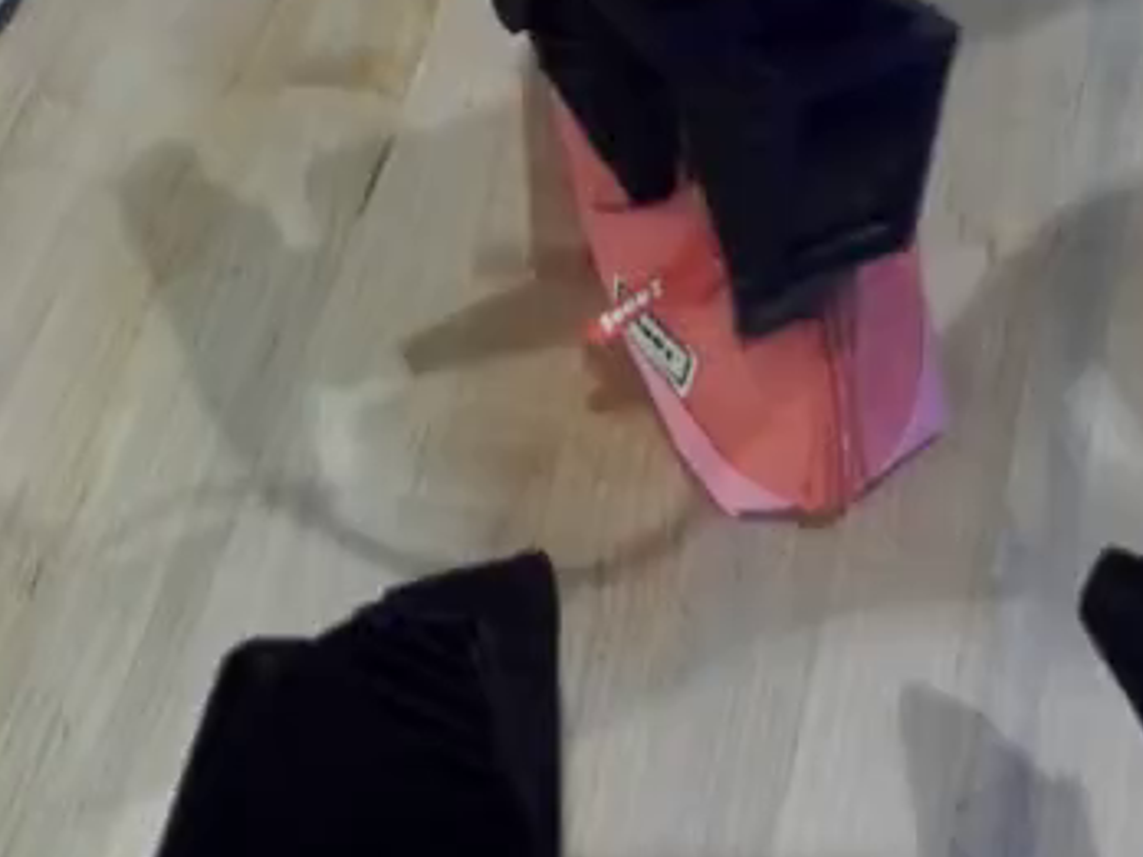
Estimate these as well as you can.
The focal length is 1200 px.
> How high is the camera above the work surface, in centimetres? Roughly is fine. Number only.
35
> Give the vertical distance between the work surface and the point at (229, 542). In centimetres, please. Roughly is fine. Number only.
0
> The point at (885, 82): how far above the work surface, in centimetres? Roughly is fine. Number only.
18
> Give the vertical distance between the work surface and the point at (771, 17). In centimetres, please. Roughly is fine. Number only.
18
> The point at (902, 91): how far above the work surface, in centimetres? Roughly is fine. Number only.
17
